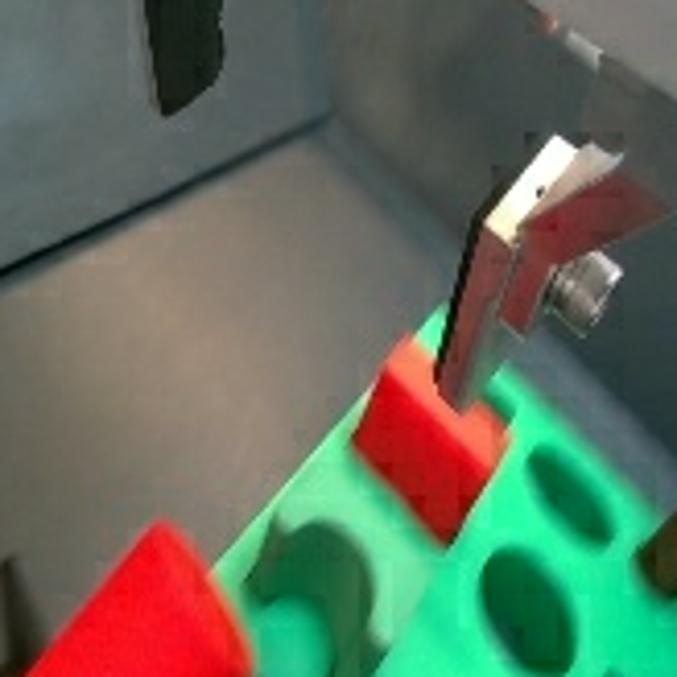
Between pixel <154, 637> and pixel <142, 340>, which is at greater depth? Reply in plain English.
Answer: I think pixel <142, 340>.
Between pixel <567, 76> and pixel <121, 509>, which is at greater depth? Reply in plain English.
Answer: I think pixel <567, 76>.
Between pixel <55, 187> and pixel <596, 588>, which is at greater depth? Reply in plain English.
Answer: I think pixel <55, 187>.
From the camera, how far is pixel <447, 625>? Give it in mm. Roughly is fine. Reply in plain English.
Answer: 310 mm from the camera.
